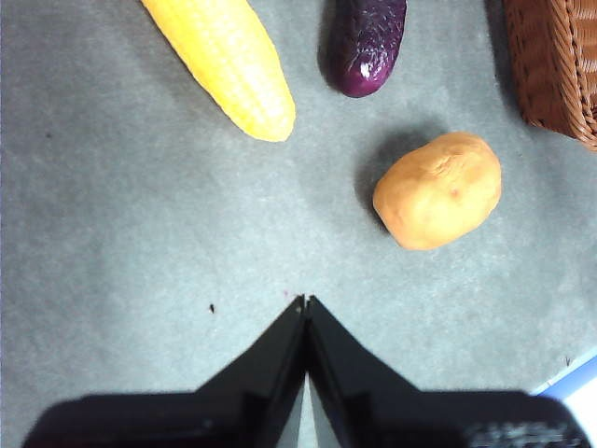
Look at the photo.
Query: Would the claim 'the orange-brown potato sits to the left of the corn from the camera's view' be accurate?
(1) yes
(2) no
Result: 2
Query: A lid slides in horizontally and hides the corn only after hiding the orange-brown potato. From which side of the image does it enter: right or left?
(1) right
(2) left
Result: 1
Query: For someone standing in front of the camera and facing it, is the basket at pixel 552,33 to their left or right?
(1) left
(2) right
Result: 1
